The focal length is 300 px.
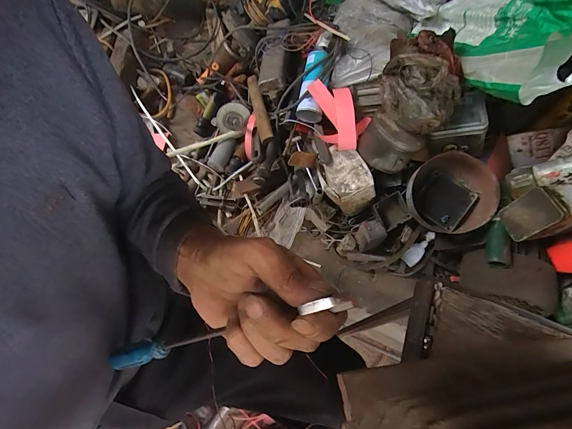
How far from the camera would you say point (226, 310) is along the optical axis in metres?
0.238

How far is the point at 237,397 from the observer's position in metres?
0.460

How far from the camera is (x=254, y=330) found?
20.4 cm

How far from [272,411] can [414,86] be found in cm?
61.7

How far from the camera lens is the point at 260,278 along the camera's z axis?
0.217m

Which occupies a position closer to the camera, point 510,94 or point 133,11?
point 510,94

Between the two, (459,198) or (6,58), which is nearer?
(6,58)

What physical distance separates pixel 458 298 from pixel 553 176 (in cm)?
47.7

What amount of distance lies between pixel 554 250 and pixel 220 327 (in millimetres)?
706

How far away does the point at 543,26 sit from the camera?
0.516 metres

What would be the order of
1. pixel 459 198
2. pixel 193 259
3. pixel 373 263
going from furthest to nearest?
pixel 373 263
pixel 459 198
pixel 193 259

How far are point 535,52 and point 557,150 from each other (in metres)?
0.354

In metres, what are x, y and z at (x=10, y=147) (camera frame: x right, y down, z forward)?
(-0.169, -0.041, 0.182)

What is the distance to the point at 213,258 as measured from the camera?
0.230 m

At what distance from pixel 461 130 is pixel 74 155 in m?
0.693

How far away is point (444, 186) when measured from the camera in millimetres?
702

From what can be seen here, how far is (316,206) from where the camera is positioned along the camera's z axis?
0.787 meters

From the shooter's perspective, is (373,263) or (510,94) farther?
(373,263)

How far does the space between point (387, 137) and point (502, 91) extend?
211 mm

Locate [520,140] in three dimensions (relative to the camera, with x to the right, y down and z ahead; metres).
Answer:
(0.573, -0.181, 0.727)

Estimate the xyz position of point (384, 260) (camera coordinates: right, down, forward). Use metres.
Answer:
(0.251, 0.118, 0.756)

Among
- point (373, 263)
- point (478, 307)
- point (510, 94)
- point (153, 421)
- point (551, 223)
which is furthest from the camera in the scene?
point (373, 263)

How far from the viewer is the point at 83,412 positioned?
320mm
